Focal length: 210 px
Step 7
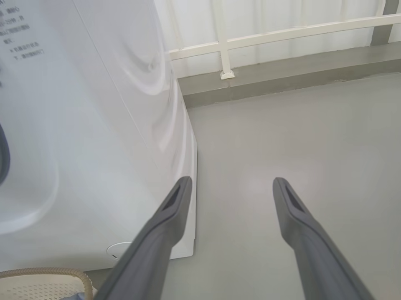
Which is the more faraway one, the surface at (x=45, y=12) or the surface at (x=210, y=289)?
The surface at (x=210, y=289).
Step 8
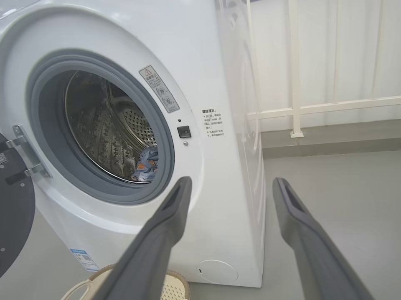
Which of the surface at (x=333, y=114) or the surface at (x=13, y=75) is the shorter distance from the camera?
The surface at (x=13, y=75).
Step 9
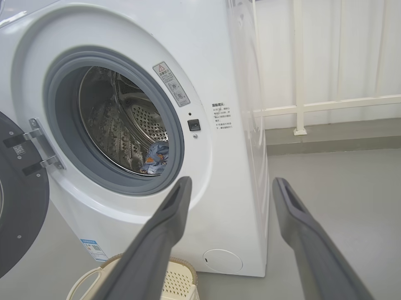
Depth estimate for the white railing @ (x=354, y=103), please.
105.8 cm.
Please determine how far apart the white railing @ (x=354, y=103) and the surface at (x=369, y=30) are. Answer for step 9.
35.2 cm.
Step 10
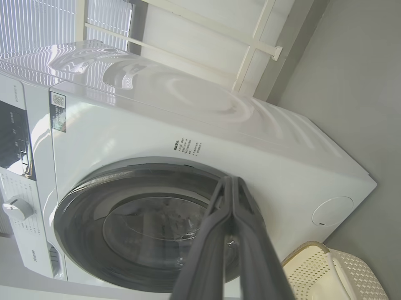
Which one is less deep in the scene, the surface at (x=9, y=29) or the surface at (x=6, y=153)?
The surface at (x=6, y=153).
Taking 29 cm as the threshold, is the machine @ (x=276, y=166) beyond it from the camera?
Yes.
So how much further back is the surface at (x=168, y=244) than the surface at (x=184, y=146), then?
20.2 cm.
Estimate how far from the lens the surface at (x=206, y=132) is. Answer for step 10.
38.7 cm.
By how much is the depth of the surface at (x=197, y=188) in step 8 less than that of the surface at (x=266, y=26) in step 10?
75.5 cm.
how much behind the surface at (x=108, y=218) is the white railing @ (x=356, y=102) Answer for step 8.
47.5 cm.
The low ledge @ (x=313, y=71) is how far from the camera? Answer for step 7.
96.6 cm.
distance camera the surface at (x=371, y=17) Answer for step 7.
92.8 cm.
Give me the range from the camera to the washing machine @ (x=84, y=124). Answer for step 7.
24.1 cm.
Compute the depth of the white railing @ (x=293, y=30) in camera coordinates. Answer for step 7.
99.3 cm.
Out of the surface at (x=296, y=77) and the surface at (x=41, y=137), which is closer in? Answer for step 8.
The surface at (x=41, y=137).
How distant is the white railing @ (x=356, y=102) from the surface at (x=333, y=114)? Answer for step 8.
15.6 cm.
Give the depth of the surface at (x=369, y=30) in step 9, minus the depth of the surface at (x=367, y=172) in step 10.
45.1 cm.
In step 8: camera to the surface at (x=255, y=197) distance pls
49.7 cm.
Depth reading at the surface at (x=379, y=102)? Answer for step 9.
101.2 cm.
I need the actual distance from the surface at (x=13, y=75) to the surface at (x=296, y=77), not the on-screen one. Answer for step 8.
111.2 cm.
